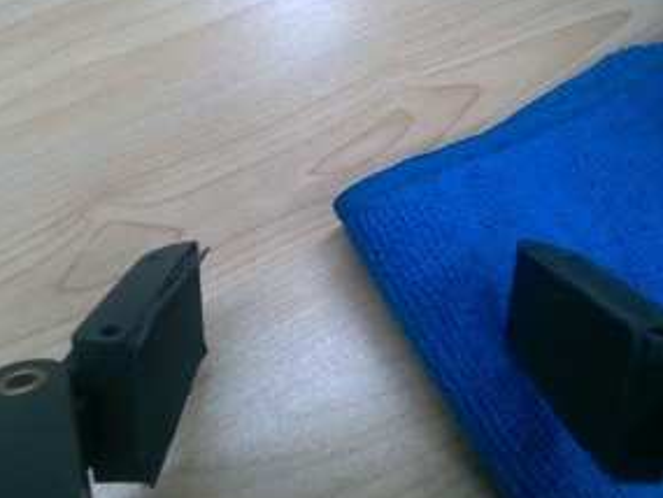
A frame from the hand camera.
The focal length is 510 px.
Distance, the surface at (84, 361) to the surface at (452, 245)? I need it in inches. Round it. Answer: That's roughly 3 in.
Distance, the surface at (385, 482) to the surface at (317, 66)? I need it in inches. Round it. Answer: That's roughly 5 in.
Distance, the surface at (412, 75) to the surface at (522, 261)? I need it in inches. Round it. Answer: That's roughly 3 in.
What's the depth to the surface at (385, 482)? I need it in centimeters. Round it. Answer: Maybe 11 cm.
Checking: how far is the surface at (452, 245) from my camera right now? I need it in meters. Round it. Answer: It's about 0.10 m away.
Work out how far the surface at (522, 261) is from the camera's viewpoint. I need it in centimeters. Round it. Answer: The surface at (522, 261) sits about 9 cm away.
